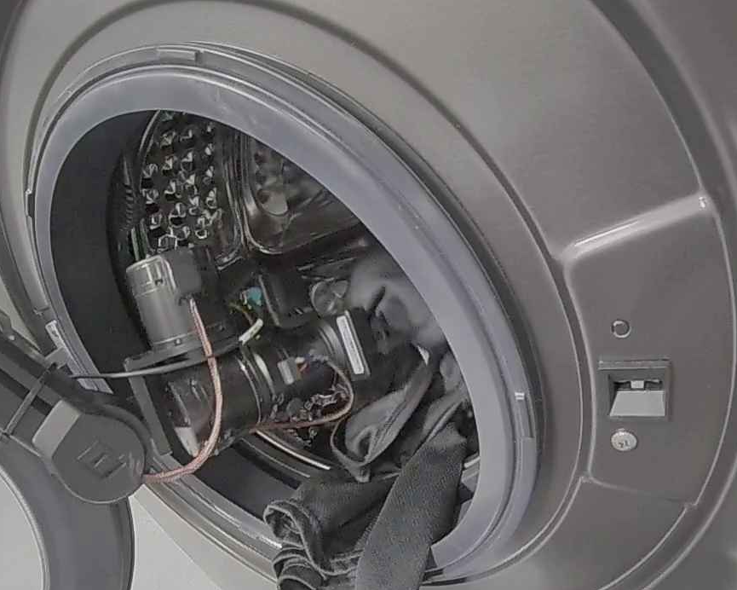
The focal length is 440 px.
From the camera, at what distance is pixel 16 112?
201 millimetres

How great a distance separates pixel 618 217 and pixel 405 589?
0.202 metres

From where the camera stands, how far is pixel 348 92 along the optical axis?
122 mm

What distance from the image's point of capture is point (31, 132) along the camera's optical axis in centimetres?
20.5

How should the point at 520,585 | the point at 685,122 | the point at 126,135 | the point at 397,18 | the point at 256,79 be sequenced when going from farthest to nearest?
the point at 126,135 > the point at 520,585 > the point at 256,79 > the point at 397,18 > the point at 685,122

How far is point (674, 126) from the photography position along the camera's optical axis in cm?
8.4

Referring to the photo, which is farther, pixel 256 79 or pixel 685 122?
pixel 256 79

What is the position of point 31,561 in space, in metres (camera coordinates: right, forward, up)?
(-0.299, 0.283, -0.214)

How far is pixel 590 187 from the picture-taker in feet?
0.335

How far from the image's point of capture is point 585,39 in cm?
8.6

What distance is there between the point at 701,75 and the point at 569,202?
43mm

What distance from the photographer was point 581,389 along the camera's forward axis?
0.423ft

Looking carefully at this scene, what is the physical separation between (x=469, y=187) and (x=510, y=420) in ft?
0.255

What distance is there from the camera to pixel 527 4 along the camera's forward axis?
3.49 inches

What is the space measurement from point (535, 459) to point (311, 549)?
16.1 centimetres

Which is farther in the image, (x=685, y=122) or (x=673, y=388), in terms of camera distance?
(x=673, y=388)

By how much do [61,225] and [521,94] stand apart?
0.829ft

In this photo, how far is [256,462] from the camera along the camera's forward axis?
0.360 m

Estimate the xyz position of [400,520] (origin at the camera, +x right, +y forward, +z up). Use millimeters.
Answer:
(17, 219, -122)

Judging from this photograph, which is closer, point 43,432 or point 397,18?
point 397,18

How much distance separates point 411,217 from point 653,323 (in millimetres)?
74

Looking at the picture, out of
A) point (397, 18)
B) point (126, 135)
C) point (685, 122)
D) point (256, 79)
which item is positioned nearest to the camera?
point (685, 122)

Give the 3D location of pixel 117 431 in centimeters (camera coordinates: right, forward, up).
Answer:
(-14.1, 21.9, -7.1)
